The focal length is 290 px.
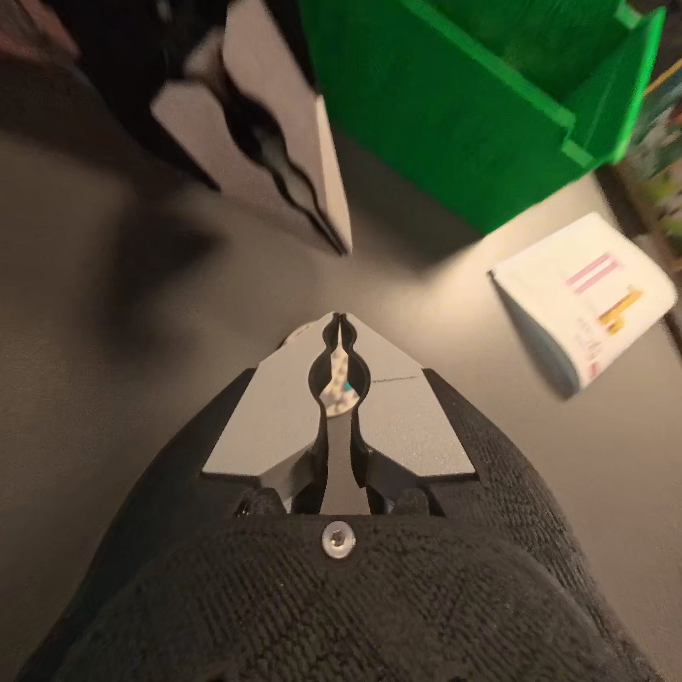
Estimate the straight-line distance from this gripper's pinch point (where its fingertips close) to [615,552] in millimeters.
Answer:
275

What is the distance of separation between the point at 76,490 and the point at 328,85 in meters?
0.31

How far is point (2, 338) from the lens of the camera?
156mm

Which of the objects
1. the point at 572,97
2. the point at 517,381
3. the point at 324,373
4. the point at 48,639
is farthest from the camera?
the point at 572,97

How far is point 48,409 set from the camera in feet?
0.50

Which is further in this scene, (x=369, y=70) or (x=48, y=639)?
(x=369, y=70)

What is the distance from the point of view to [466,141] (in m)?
0.20

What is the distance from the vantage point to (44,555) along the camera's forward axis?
0.14 metres

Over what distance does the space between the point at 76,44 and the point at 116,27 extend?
0.85 inches

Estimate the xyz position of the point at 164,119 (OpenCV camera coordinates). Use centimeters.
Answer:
(-7.7, -9.6, 12.4)

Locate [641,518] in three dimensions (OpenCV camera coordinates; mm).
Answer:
(239, 141, 228)

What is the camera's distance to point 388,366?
0.10m

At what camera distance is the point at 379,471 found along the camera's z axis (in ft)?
0.23

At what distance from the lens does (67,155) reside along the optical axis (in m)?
0.19

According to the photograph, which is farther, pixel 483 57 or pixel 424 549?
pixel 483 57

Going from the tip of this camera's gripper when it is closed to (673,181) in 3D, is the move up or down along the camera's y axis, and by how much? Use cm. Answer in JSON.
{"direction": "up", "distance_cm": 15.4}

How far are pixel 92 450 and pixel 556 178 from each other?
0.33 meters

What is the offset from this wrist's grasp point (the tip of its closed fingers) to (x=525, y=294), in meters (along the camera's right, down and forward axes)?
(0.161, -0.027, 0.095)

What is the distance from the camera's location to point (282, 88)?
0.12m

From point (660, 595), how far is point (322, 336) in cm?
32.8

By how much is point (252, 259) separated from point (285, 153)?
0.09 m

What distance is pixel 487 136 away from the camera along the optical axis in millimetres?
192

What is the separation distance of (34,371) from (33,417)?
0.99 inches

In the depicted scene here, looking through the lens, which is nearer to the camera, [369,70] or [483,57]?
[483,57]

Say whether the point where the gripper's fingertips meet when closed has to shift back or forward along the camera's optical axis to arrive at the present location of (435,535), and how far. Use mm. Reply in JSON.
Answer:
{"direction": "back", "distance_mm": 103}

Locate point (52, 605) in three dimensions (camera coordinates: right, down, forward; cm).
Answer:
(-13.6, 12.4, 13.4)

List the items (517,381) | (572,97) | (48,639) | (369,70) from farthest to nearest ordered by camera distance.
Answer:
1. (572,97)
2. (517,381)
3. (369,70)
4. (48,639)
